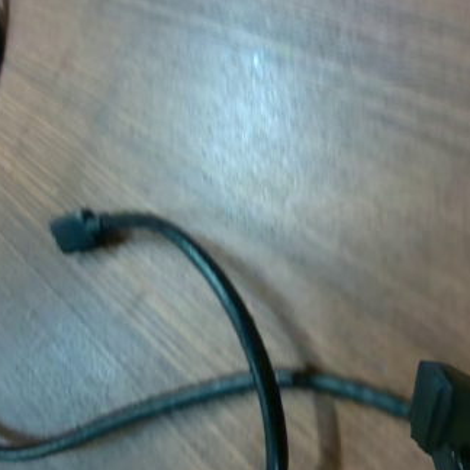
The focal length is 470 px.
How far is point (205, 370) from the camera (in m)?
0.151
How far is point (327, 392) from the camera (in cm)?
12.9
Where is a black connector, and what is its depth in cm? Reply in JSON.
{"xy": [77, 229], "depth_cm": 17.7}
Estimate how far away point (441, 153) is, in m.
0.125
